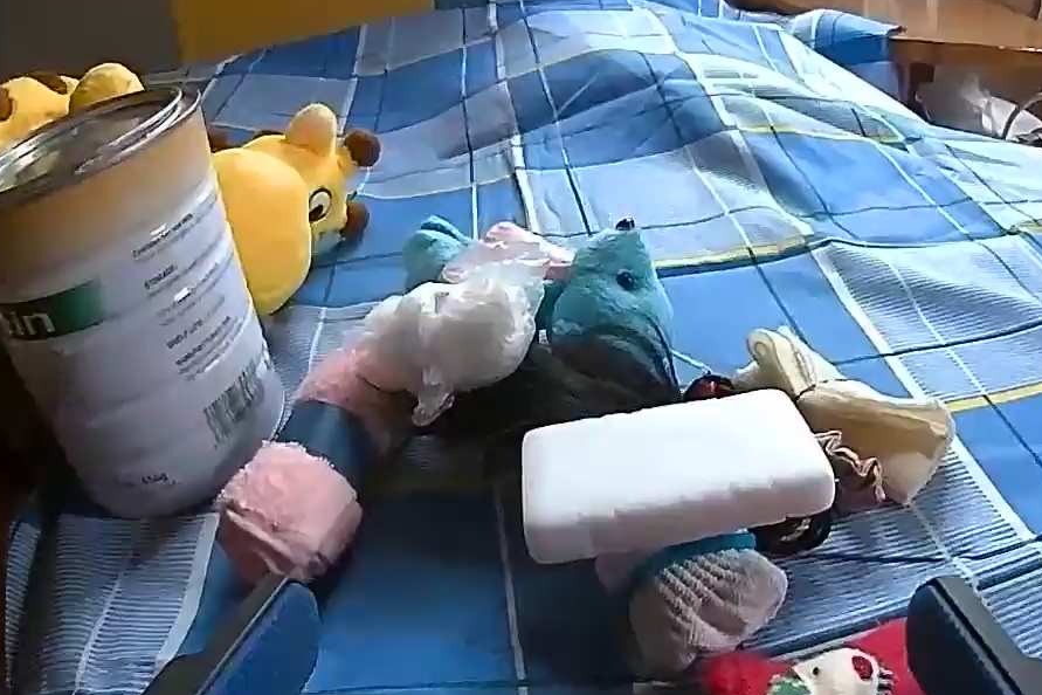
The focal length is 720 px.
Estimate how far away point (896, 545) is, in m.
0.264
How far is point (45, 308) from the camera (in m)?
0.206
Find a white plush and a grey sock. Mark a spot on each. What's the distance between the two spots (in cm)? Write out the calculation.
White plush: at (457, 325), depth ≈ 27.4 cm
Grey sock: at (703, 603), depth ≈ 21.3 cm
Difference across the image ≈ 12.5 cm
Depth difference = 27.4 - 21.3 = 6.1 cm
Straight-line distance = sqrt(difference across the image^2 + depth difference^2) = sqrt(12.5^2 + 6.1^2) = 13.9 cm
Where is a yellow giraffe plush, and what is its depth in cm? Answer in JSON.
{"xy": [285, 200], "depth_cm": 35.6}
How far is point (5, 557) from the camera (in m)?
0.246
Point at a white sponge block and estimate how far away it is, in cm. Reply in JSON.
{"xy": [675, 474], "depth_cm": 22.1}
